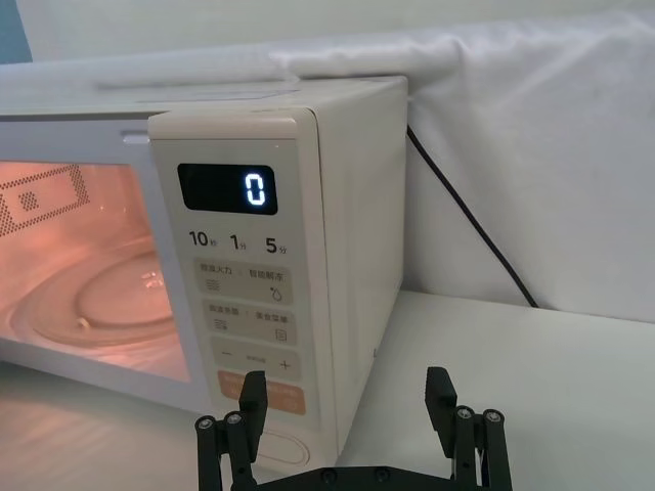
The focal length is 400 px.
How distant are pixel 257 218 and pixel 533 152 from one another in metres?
0.321

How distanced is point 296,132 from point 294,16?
45.0 cm

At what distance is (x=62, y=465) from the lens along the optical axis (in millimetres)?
308

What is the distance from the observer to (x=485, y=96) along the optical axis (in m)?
0.389

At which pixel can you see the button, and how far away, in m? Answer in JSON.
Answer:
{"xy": [292, 448], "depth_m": 0.261}

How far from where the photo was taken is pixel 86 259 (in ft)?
1.700

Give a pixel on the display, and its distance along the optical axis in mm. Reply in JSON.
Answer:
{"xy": [226, 189], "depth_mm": 193}

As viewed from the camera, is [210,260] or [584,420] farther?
[584,420]

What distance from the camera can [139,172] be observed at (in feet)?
0.677

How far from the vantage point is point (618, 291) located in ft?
1.402

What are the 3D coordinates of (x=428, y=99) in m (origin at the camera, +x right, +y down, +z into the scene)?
(0.100, -0.156, 0.410)

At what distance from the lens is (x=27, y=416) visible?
0.355 meters

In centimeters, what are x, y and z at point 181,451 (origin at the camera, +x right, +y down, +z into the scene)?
(-11.7, 15.7, 31.4)

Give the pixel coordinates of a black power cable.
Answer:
[467,212]

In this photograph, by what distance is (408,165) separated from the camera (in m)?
0.458

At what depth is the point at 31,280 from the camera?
46.9cm

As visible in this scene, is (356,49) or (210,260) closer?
(210,260)

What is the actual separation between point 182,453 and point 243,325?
0.158m

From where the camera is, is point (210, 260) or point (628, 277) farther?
point (628, 277)

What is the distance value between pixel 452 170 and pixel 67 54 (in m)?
0.715
